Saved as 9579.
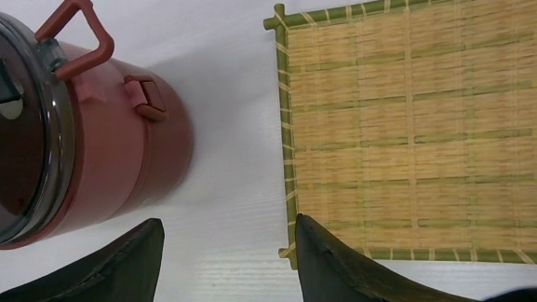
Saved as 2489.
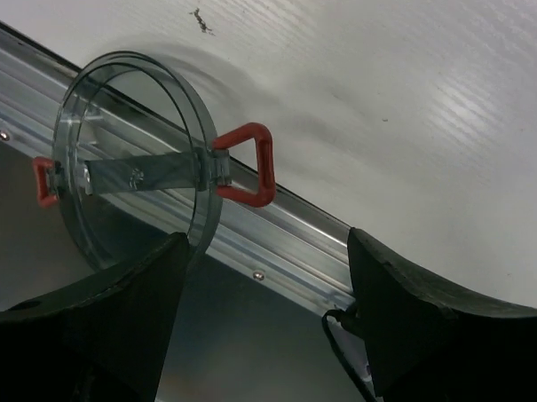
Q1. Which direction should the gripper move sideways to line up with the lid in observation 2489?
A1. Left

